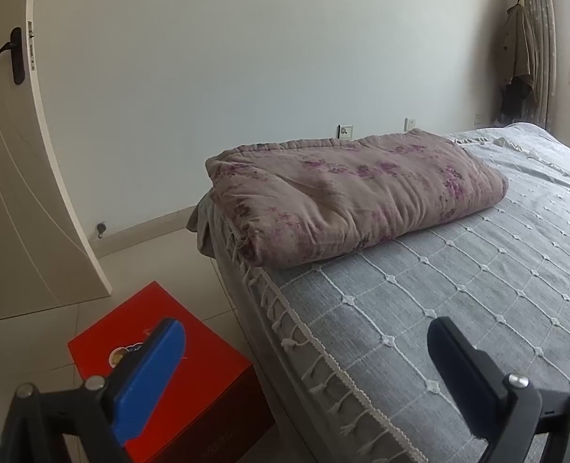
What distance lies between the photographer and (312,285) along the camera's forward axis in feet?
1.218

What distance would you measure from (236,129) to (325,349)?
1.117 metres

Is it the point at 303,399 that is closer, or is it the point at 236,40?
the point at 303,399

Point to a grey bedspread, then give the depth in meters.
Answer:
(529, 272), 0.335 meters

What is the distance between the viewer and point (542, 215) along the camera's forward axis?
457 millimetres

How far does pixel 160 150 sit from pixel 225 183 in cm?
84.6

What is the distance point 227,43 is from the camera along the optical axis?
985mm

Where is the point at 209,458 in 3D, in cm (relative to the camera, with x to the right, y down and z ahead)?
(-15.5, 42.8, 41.4)

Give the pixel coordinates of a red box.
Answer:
(175, 385)

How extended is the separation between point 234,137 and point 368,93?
76.5 cm

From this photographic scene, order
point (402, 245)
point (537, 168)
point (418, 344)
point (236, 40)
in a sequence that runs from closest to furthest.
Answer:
1. point (418, 344)
2. point (402, 245)
3. point (537, 168)
4. point (236, 40)

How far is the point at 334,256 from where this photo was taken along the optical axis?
37.9 cm

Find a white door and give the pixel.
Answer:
[1, 154]

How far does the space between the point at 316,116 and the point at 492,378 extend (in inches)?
56.06

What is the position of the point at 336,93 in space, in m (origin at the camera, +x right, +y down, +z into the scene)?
(0.248, -0.695, 1.320)

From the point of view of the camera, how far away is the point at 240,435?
0.476 metres

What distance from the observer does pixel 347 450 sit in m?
0.241

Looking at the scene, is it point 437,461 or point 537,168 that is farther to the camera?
point 537,168

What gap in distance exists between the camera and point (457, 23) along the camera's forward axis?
1.332 meters

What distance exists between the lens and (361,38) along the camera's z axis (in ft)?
3.915
